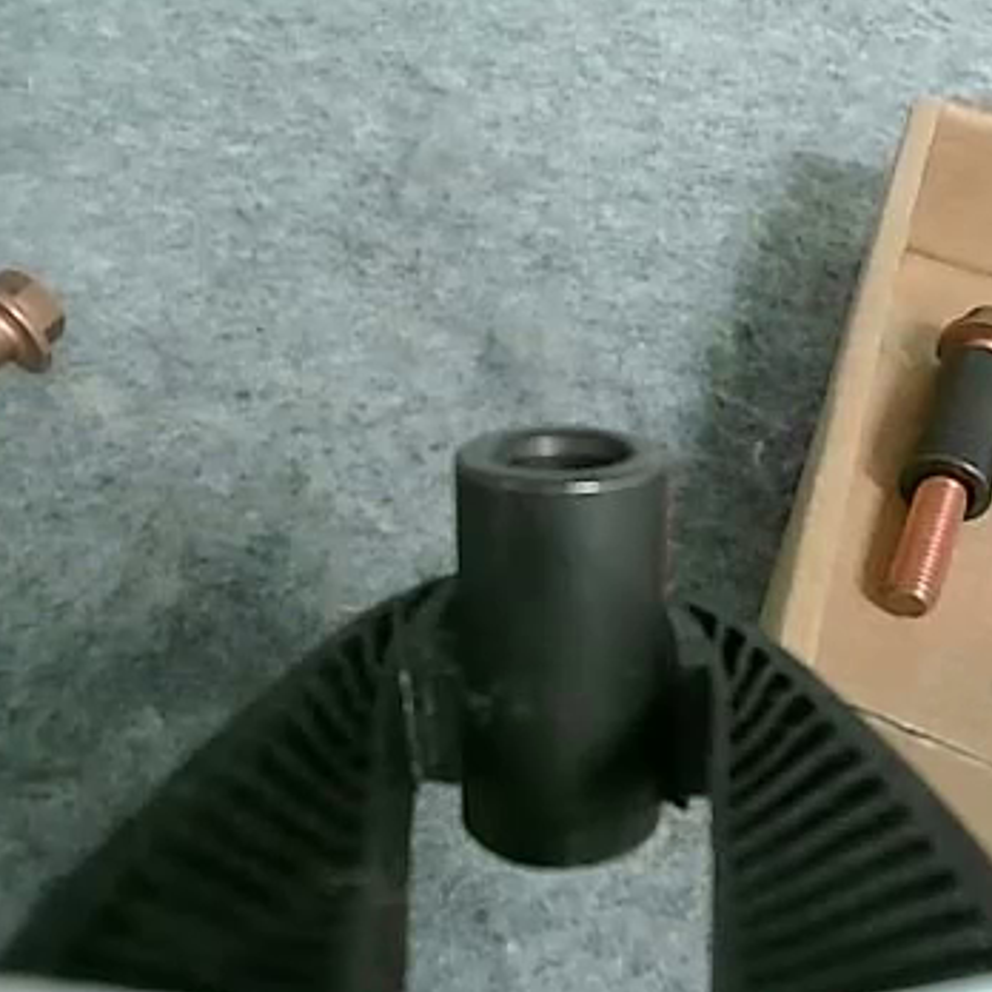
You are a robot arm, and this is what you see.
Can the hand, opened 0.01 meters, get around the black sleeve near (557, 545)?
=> No
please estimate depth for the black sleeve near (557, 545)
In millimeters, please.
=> Around 107 millimeters
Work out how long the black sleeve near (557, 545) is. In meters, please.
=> Around 0.039 meters
